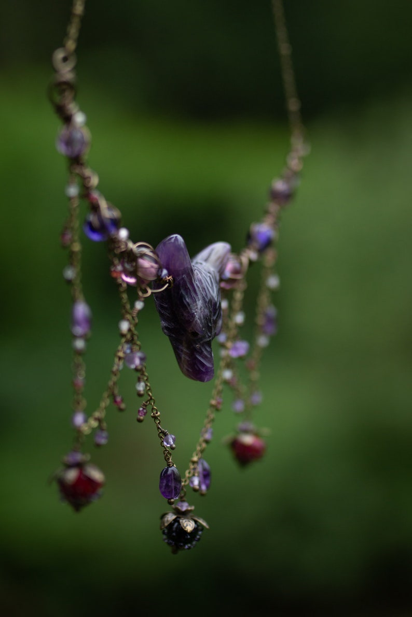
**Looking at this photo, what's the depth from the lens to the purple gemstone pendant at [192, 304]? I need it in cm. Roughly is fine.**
25 cm

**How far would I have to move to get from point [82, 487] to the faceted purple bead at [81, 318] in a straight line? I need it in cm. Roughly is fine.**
4 cm

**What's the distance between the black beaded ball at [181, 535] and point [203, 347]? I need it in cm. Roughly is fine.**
5 cm

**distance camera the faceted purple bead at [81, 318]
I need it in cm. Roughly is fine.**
23 cm

